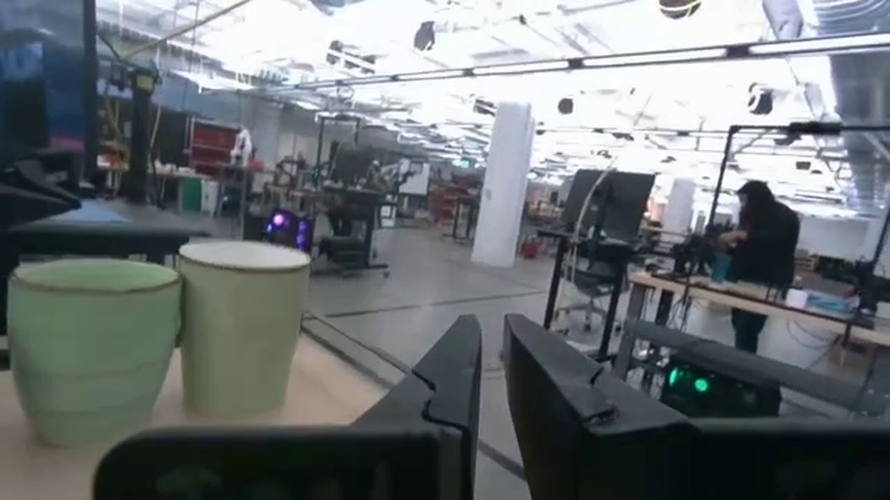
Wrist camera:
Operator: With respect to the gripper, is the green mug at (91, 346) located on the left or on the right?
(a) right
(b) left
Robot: b
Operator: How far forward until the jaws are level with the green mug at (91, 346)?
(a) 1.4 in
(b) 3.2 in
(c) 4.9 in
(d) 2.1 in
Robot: c
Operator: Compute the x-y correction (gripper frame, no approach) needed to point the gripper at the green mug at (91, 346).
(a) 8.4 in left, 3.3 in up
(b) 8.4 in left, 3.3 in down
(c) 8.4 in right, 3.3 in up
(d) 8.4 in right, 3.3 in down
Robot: b
